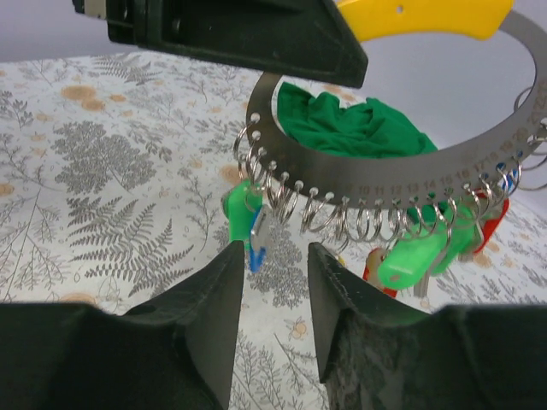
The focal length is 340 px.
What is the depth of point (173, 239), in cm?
33.9
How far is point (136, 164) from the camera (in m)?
0.405
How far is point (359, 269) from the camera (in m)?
0.359
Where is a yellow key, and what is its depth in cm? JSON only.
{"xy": [373, 19], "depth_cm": 12.7}
